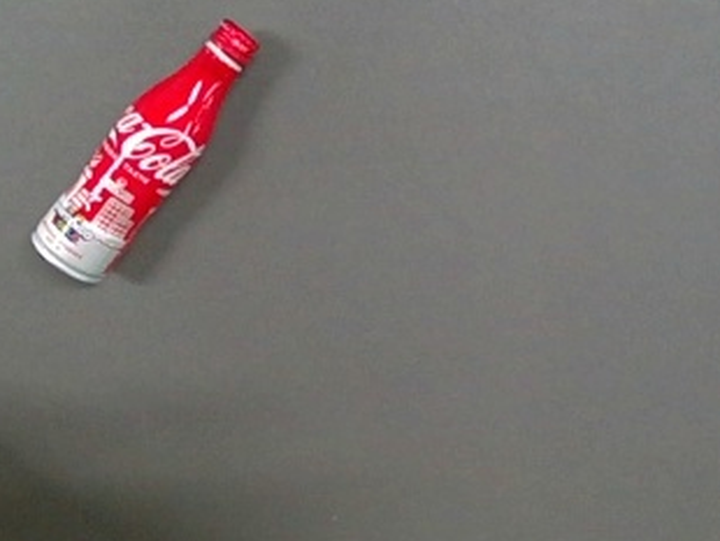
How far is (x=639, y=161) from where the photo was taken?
59.0 centimetres

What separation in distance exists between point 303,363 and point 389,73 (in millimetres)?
204

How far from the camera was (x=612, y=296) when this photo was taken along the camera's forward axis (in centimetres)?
60.5

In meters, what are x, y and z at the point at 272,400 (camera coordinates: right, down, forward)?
(-0.059, 0.090, 0.622)

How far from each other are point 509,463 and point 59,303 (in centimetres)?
33.0

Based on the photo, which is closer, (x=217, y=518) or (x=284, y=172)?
(x=284, y=172)

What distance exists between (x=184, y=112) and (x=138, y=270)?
0.12 meters

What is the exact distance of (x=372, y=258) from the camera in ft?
1.98

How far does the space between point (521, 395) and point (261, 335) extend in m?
0.18

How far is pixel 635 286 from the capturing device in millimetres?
604

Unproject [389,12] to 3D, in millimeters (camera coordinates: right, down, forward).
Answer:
(19, -166, 578)

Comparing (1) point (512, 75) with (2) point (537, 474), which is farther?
(2) point (537, 474)

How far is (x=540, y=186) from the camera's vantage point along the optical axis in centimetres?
59.4

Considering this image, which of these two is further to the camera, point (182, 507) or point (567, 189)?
point (182, 507)

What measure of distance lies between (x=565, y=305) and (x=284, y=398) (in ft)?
0.67

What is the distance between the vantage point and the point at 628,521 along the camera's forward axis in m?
0.63

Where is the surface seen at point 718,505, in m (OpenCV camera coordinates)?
(0.258, 0.168, 0.628)

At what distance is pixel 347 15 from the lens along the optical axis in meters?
0.58

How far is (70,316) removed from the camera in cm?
61.5

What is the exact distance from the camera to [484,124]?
0.59m

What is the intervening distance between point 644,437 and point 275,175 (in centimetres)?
31.5
